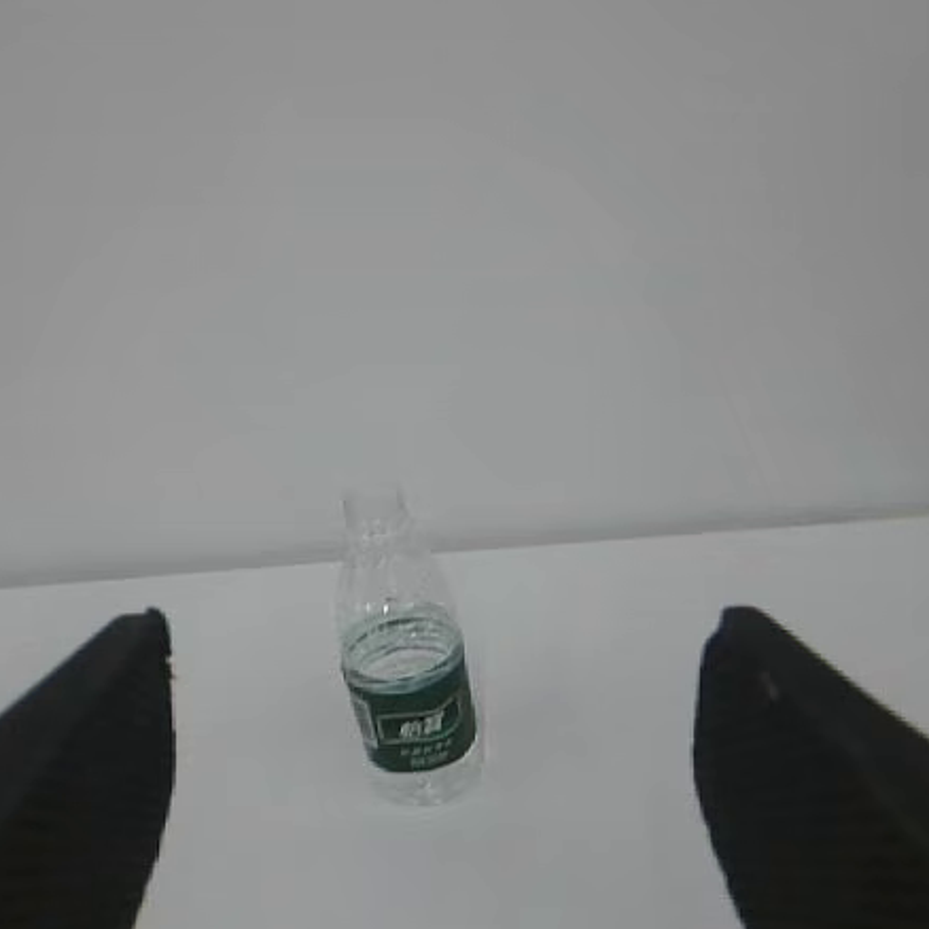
need to line up on the bottle at 408,684, how much each way
Measure in centimeters. 0.4 centimetres left, 24.8 centimetres down
Is the bottle at 408,684 beyond where the jaws end up after a 20 centimetres advance along their pointing direction? Answer yes or no. yes
